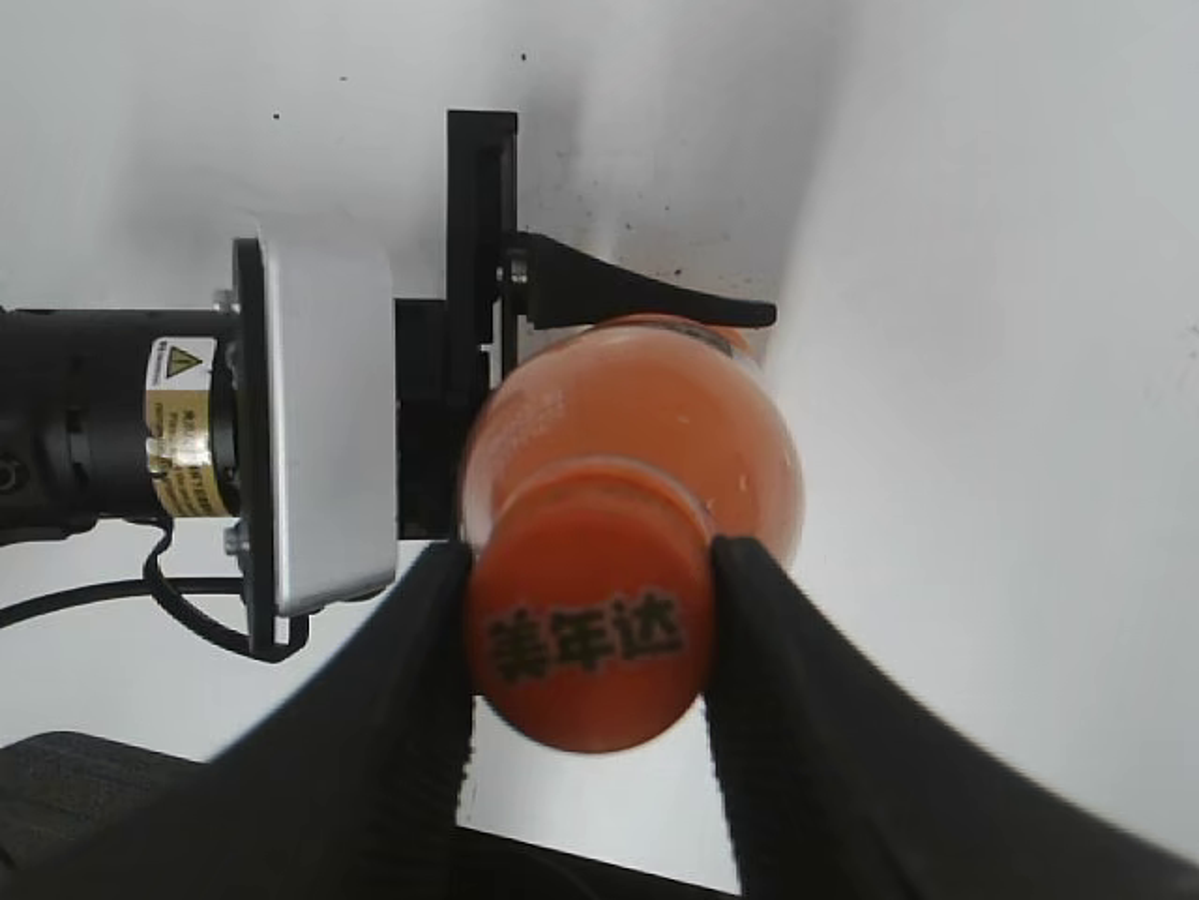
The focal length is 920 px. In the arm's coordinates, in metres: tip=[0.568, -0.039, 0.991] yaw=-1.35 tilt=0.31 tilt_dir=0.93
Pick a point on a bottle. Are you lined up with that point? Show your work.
Bottle: pixel (731, 452)
Going straight down, the gripper lands at: (595, 607)
Offset right in the picture ~ 0.016 m
Offset up in the picture ~ 0.016 m
Picture right, in the arm's axes = (cos(yaw), sin(yaw)) = (cos(-1.35), sin(-1.35)) = (0.219, -0.976)
Picture up, in the arm's axes = (-sin(yaw), cos(yaw)) = (0.976, 0.219)
Move = offset right * picture right + offset up * picture up = 0.016 * (0.219, -0.976) + 0.016 * (0.976, 0.219) = (0.019, -0.012) m
New position = tip + move = (0.568, -0.039) + (0.019, -0.012) = (0.587, -0.051) m
Length of the move = sqrt(0.019**2 + (-0.012)**2) = 0.022 m
Lined up (within 0.02 m)? 0.022 >= 0.02, so no
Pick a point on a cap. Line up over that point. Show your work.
Cap: pixel (591, 629)
Going straight down, the gripper lands at: (595, 607)
Offset right in the picture ~ 0.004 m
Offset up in the picture ~ 0.007 m (measured in the arm's xy plane; from this camera angle, the point appears below the landing spot)
Picture right, in the arm's axes = (cos(yaw), sin(yaw)) = (cos(-1.35), sin(-1.35)) = (0.219, -0.976)
Picture up, in the arm's axes = (-sin(yaw), cos(yaw)) = (0.976, 0.219)
Move = offset right * picture right + offset up * picture up = 0.004 * (0.219, -0.976) + 0.007 * (0.976, 0.219) = (0.008, -0.002) m
New position = tip + move = (0.568, -0.039) + (0.008, -0.002) = (0.576, -0.041) m
Length of the move = sqrt(0.008**2 + (-0.002)**2) = 0.008 m
Lined up to begin with (within 0.02 m)? 0.008 < 0.02, so yes
